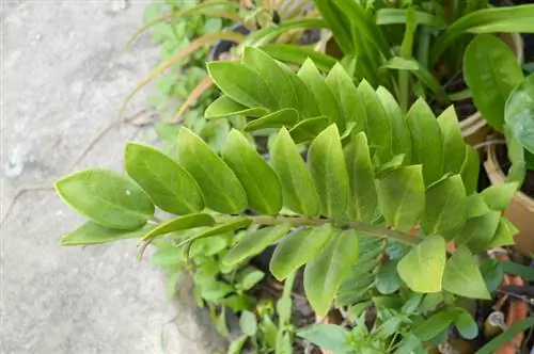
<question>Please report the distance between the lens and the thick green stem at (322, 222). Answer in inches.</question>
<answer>Looks like 40.4 in.</answer>
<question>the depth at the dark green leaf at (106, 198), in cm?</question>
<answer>About 94.0 cm from the camera.</answer>
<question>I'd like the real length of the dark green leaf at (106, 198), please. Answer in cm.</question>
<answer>Approximately 7.8 cm.</answer>
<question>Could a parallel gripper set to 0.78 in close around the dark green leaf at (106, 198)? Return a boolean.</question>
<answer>false</answer>
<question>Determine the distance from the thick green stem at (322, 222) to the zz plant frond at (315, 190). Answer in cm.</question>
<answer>Roughly 4.6 cm.</answer>
